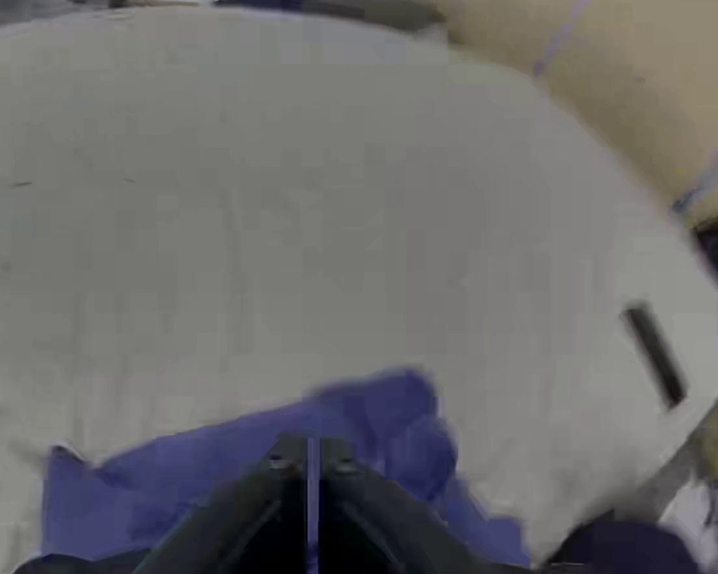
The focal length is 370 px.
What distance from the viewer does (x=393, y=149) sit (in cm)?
45.8

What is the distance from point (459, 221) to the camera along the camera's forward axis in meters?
0.41

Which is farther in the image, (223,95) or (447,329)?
(223,95)

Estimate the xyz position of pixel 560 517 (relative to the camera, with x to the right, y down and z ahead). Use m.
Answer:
(0.171, 0.190, 0.242)

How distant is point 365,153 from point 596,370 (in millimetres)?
363

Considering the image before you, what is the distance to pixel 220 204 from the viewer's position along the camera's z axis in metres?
0.34

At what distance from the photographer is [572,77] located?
55.85 inches

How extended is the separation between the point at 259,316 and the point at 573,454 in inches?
11.79

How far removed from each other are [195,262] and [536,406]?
322mm

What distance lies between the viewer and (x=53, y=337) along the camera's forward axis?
0.22 m

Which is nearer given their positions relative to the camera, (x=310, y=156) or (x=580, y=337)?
(x=580, y=337)

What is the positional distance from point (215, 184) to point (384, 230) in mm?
179

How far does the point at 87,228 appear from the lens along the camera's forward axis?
28.1 cm

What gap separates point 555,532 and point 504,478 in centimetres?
7.2

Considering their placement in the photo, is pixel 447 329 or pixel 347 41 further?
pixel 347 41

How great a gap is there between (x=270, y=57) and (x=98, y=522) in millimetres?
683

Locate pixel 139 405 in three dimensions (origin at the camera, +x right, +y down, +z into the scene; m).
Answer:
(-0.150, 0.084, 0.218)

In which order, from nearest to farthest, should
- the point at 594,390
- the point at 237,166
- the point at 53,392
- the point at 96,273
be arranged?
the point at 53,392 → the point at 96,273 → the point at 594,390 → the point at 237,166

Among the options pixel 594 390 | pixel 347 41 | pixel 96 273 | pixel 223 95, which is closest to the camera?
pixel 96 273

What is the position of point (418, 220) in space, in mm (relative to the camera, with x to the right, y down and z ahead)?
(64, -71, 390)

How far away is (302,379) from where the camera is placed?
0.26 m

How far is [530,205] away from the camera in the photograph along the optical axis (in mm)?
468

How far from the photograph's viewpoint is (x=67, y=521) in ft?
0.51
